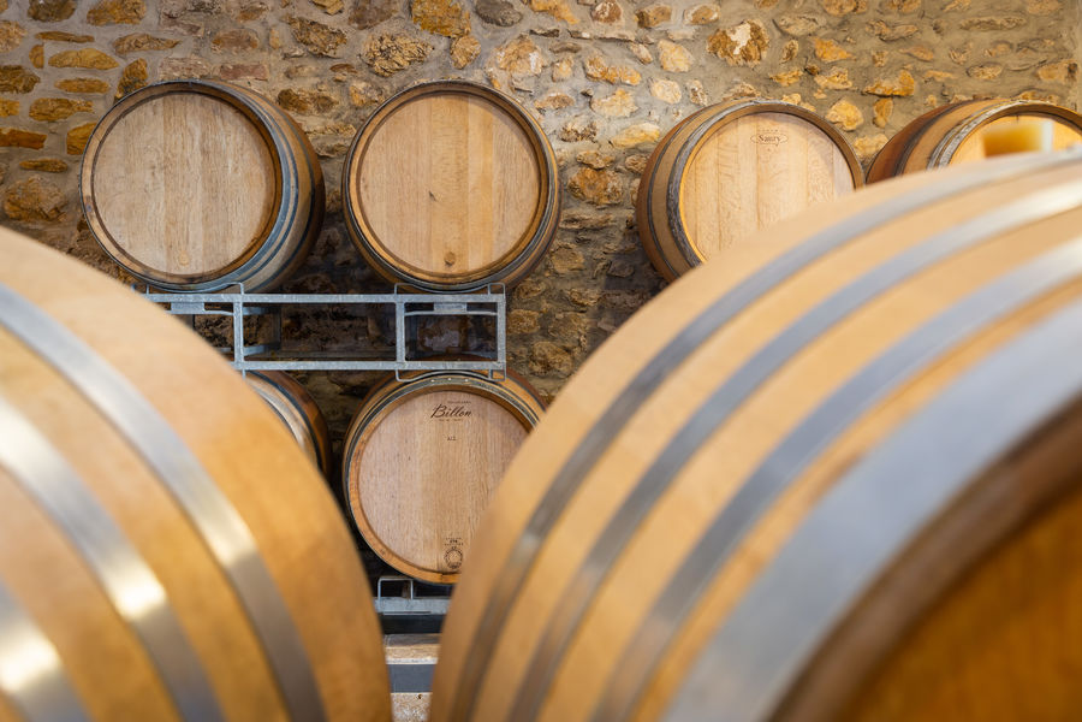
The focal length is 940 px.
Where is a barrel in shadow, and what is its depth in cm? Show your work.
Pixel: (202, 187)
Endpoints: (84, 155), (322, 215)
Apparent span = sqrt((322 - 84)^2 + (215 - 155)^2) = 245 px
Physical span: about 75.1 cm
Distance from the camera = focal length * physical span / apparent span = 940 * 75.1 / 245 = 288.1 cm
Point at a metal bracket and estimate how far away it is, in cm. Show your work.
Pixel: (323, 360)
Endpoints: (143, 291), (504, 335)
Apparent span = sqrt((504 - 143)^2 + (335 - 291)^2) = 364 px
Physical span: about 114.7 cm
Distance from the camera = focal length * physical span / apparent span = 940 * 114.7 / 364 = 296.2 cm
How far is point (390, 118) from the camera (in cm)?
286.8
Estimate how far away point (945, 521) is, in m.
0.969
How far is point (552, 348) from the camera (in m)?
3.679
